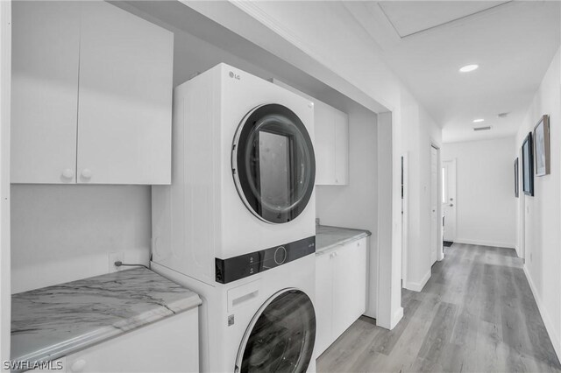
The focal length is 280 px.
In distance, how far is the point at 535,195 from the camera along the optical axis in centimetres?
333

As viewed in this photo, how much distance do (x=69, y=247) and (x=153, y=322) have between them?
64 cm

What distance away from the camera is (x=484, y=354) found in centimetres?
223

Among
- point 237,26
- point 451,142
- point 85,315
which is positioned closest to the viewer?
point 85,315

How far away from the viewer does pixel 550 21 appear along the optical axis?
1912 mm

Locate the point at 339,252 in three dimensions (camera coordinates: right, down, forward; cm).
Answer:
(49, 54, 228)

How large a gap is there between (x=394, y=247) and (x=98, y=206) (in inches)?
93.6

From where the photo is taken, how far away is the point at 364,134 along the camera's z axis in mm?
2793

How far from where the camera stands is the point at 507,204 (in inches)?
238

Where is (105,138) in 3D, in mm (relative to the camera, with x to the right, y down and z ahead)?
(-713, -195, 1130)

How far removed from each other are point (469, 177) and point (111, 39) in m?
7.38

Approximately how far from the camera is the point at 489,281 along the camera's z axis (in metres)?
3.91

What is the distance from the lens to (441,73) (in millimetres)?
2812

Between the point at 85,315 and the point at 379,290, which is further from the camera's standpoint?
the point at 379,290

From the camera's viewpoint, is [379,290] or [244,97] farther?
[379,290]

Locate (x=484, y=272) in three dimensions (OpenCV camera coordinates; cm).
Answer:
(317, 134, 431)

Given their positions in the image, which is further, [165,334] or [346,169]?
[346,169]

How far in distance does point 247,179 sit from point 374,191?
184 centimetres

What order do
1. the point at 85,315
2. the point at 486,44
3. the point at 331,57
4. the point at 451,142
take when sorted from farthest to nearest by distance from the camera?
the point at 451,142, the point at 486,44, the point at 331,57, the point at 85,315

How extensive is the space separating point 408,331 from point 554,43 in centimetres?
270

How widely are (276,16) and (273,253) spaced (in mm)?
1119

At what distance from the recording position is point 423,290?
11.9ft

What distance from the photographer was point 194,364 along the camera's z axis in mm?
1181
